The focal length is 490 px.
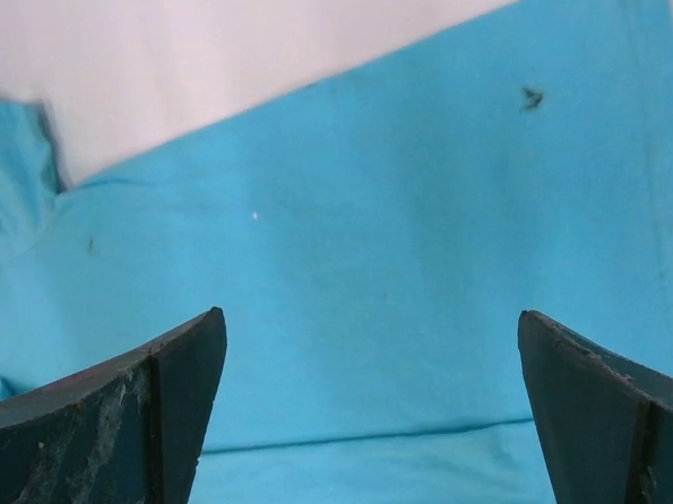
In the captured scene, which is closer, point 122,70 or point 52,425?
point 52,425

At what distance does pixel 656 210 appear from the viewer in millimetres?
221

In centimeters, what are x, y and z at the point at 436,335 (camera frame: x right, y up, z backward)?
(5.8, -4.8, -27.7)

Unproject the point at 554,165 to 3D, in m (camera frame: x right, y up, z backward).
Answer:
(0.110, 0.044, -0.237)

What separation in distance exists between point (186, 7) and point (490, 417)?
307 mm

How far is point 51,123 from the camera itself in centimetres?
37.2

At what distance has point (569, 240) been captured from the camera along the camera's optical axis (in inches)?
9.43

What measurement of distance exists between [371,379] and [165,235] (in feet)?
0.556

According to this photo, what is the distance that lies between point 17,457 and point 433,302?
0.752 feet

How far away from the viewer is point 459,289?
267mm

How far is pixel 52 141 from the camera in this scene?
0.374 meters

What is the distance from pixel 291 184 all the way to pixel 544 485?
22.7 centimetres

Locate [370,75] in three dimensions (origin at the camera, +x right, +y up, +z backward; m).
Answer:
(0.019, 0.098, -0.269)

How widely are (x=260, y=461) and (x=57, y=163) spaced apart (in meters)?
0.261

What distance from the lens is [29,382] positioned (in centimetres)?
42.6

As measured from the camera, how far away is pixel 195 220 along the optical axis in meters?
0.333

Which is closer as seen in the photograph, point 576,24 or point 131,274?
point 576,24

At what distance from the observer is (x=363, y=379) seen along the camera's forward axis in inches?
11.82

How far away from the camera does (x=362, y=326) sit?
29.5cm

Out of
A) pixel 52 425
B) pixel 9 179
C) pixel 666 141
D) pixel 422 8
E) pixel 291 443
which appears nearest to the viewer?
pixel 52 425

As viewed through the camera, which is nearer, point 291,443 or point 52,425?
point 52,425

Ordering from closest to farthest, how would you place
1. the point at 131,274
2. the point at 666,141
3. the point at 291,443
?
the point at 666,141 < the point at 291,443 < the point at 131,274

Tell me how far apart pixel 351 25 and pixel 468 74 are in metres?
0.072
